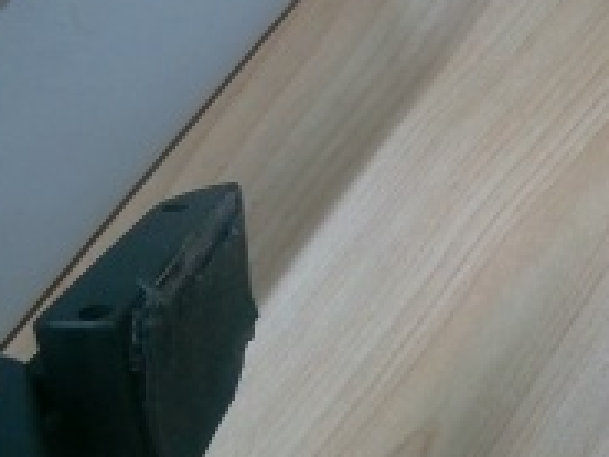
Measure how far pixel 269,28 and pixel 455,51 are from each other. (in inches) 2.1 inches.
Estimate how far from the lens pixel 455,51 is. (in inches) 7.8 inches.
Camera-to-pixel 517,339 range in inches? 6.5 inches.
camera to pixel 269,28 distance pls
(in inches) 8.2 inches.
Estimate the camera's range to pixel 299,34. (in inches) 8.1 inches.
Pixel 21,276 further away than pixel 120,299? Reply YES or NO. YES.
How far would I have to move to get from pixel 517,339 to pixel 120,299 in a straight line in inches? 4.5 inches.
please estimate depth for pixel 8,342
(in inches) 7.3 inches.
